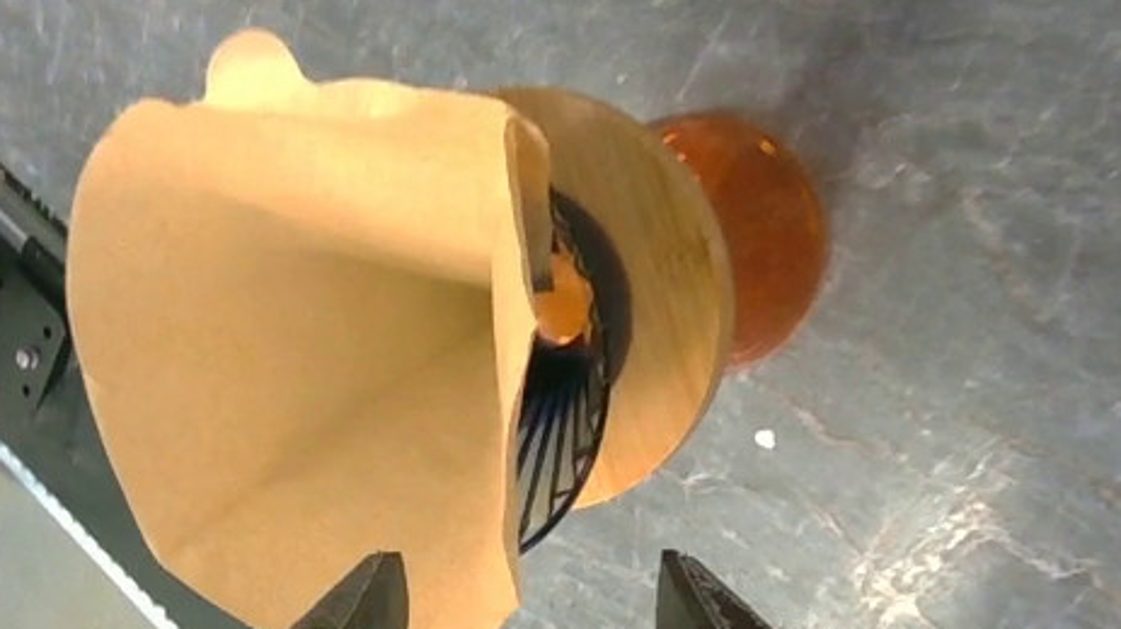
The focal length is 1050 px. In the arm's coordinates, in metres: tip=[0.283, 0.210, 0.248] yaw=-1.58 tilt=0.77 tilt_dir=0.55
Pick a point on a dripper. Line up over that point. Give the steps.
Dripper: at (664, 260)
Going straight down, the gripper lands at: (854, 351)
Error right in the image ~ -0.015 m
Error up in the image ~ 0.039 m
Image right, in the arm's axes = (cos(yaw), sin(yaw)) = (cos(-1.58), sin(-1.58)) = (-0.009, -1.000)
Image up, in the arm's axes = (-sin(yaw), cos(yaw)) = (1.000, -0.009)
Move = error right * image right + error up * image up = -0.015 * (-0.009, -1.000) + 0.039 * (1.000, -0.009) = (0.039, 0.015) m
Goal = tip + move = (0.283, 0.210) + (0.039, 0.015) = (0.322, 0.225) m
Distance to move = sqrt(0.039**2 + 0.015**2) = 0.042 m
Lined up before the move (within 0.02 m)? 0.042 >= 0.02, so no
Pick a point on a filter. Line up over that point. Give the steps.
Filter: at (296, 356)
Going straight down, the gripper lands at: (854, 351)
Error right in the image ~ -0.080 m
Error up in the image ~ 0.020 m
Image right, in the arm's axes = (cos(yaw), sin(yaw)) = (cos(-1.58), sin(-1.58)) = (-0.009, -1.000)
Image up, in the arm's axes = (-sin(yaw), cos(yaw)) = (1.000, -0.009)
Move = error right * image right + error up * image up = -0.080 * (-0.009, -1.000) + 0.020 * (1.000, -0.009) = (0.021, 0.080) m
Goal = tip + move = (0.283, 0.210) + (0.021, 0.080) = (0.304, 0.290) m
Distance to move = sqrt(0.021**2 + 0.080**2) = 0.083 m
Lined up before the move (within 0.02 m)? 0.083 >= 0.02, so no
